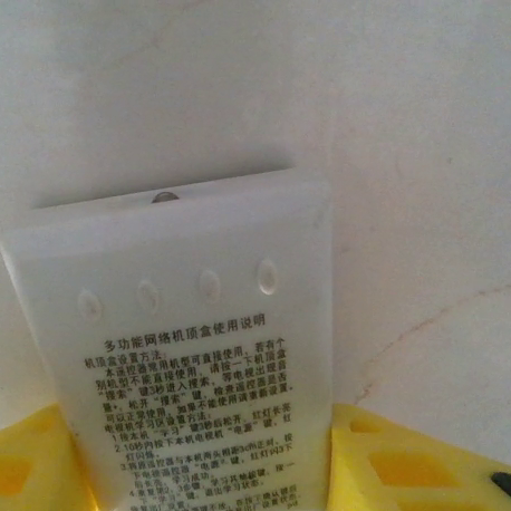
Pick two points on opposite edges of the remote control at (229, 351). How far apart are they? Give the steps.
Actual span ~ 4.5 cm
Endpoints: (54, 381), (331, 334)
Span in the image = sqrt((331 - 54)**2 + (381 - 334)**2) = 281 px
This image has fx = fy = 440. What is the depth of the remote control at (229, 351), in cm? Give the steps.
Distance = focal length * actual span / span in the image = 440 * 4.5 / 281 = 7.0 cm
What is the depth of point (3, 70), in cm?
6.4
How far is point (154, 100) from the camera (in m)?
0.07
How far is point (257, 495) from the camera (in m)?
0.08
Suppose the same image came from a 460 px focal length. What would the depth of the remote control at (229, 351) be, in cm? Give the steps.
Distance = focal length * actual span / span in the image = 460 * 4.5 / 281 = 7.4 cm
